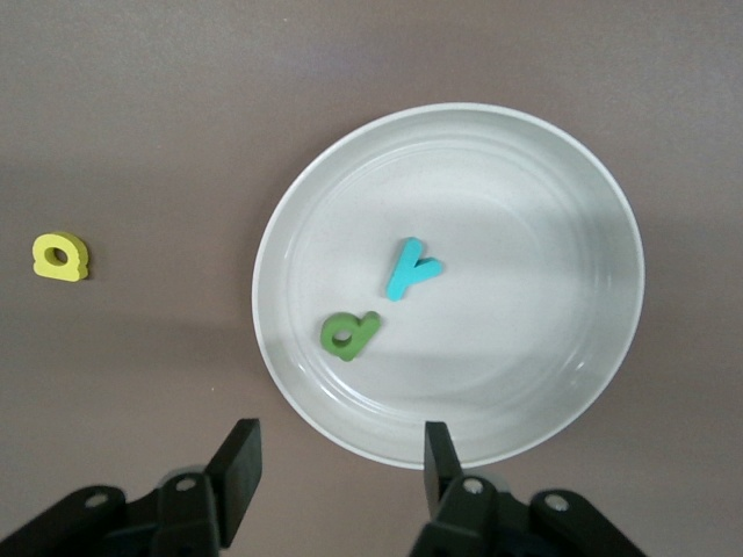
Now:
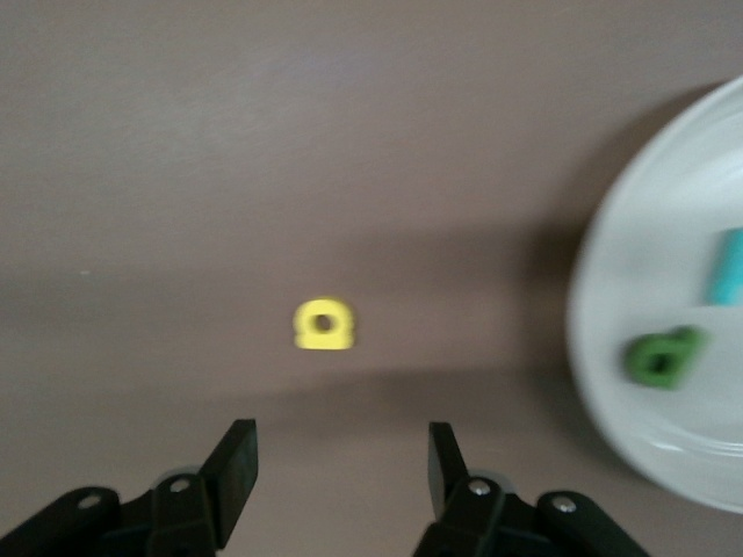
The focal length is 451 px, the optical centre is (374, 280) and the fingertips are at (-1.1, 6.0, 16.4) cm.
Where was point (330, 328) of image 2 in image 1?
[65, 261]
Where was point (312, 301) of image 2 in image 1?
[49, 234]
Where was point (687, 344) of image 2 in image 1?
[365, 325]
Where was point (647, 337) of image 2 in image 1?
[341, 315]
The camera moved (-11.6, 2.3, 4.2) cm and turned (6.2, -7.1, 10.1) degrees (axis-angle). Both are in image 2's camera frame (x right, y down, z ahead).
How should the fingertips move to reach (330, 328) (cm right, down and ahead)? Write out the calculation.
In image 1: (65, 261)
Lens distortion: small
With the camera's turn undone = (65, 261) rotated by (-6.2, 7.1, -10.1) degrees = (144, 356)
Parallax in x = 144 - 330 = -186 px
Pixels from centre = 144 - 374 = -230 px
Depth = (focal length * move right - pixels from centre * move ahead) / parallax = (451 * (-11.6) - (-230) * 4.2) / (-186) = (-5231.6 - (-966)) / (-186) = -4265.6 / (-186) = 22.9 cm
Right of the camera = (x - centre x) * depth / focal length = (330 - 374) * 22.9 / 451 = -2.2 cm
Down from the camera = (y - centre y) * depth / focal length = (328 - 280) * 22.9 / 451 = 2.4 cm
Offset = (right, down, depth) - fingertips = (-2.2, 2.4, 22.9) - (-1.1, 6.0, 16.4) = (-1.1, -3.6, 6.5) cm
Would closing now pinch that exact spot? no
